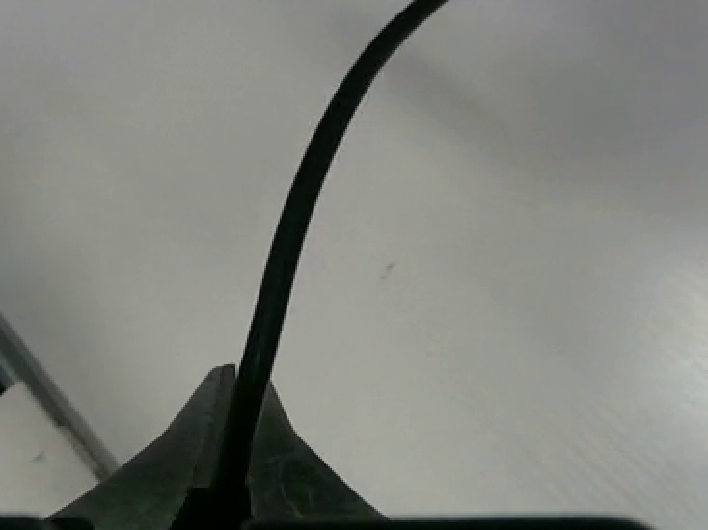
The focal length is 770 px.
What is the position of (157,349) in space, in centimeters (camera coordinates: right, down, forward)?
(-11.5, 5.0, 43.6)

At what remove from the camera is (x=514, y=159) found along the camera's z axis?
0.42 meters

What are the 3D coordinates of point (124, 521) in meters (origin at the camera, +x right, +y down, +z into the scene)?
(-0.023, 0.025, 0.073)

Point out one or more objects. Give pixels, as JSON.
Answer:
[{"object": "thin black cord", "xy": [303, 218]}]

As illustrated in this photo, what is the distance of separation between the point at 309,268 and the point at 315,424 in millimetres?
86

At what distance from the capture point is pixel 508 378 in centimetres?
39.4

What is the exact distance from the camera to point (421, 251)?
0.42 meters

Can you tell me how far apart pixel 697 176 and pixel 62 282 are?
14.20 inches

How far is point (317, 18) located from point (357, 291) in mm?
172

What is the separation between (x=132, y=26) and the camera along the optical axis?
1.622 ft

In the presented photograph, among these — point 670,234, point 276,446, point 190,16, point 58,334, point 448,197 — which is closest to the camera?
point 276,446

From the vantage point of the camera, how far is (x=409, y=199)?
0.43 meters

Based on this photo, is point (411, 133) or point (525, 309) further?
point (411, 133)

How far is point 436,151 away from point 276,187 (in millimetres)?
93

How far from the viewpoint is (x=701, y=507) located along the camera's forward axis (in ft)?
1.19

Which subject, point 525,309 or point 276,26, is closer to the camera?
point 525,309

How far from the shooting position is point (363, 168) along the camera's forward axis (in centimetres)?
43.7

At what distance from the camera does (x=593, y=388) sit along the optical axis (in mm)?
384
